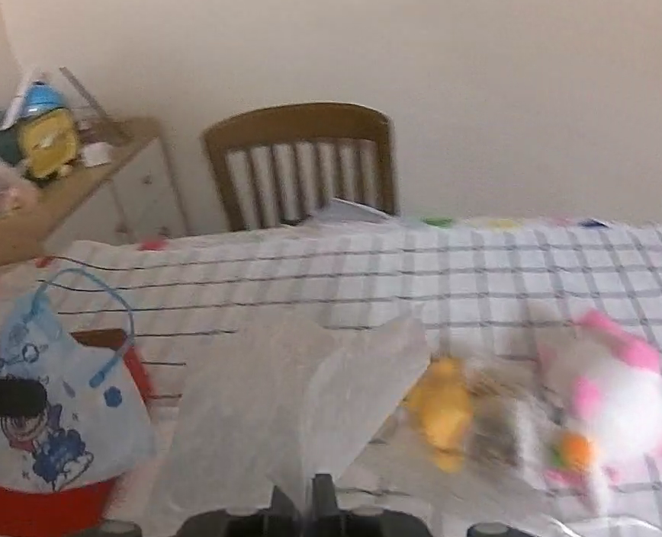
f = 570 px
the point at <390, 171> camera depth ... 47.0 inches
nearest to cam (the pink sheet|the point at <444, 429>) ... not in this picture
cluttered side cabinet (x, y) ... <74, 193>
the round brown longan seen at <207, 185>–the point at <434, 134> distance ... round brown longan not visible
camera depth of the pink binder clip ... not found
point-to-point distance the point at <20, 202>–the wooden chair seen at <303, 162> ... 25.7 inches
